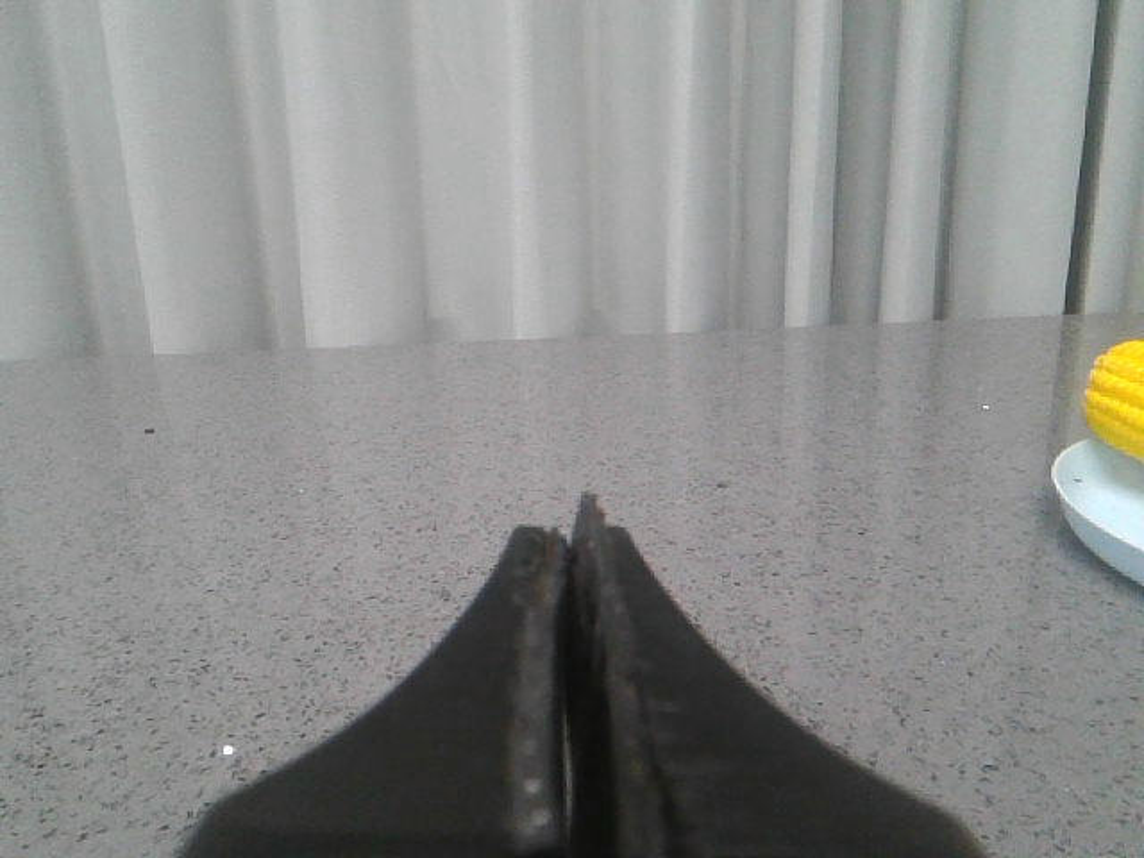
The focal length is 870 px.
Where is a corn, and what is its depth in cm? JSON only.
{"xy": [1114, 397], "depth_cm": 39.7}
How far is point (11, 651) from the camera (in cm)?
31.7
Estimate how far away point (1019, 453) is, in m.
0.463
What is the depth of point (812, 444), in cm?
48.9
